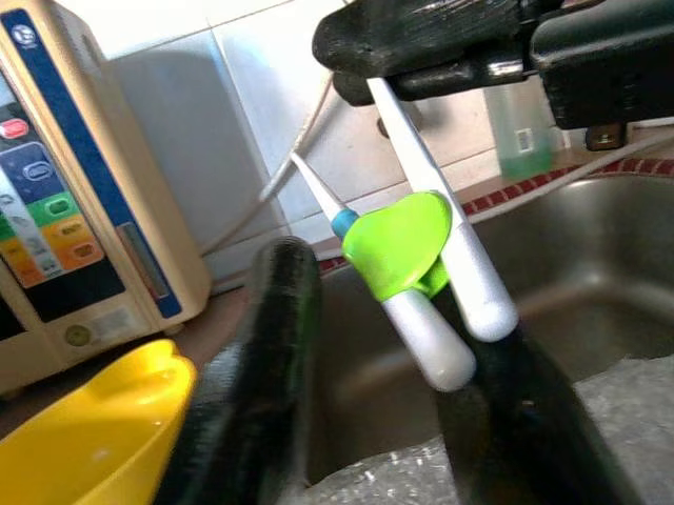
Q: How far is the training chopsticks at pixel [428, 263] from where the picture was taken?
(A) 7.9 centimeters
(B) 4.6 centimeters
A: A
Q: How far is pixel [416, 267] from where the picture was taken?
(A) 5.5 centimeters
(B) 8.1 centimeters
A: B
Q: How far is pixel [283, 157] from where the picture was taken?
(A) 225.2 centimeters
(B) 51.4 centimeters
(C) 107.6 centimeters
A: B
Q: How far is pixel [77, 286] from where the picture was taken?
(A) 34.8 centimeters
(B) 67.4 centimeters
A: A
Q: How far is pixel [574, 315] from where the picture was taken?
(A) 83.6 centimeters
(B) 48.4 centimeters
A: B
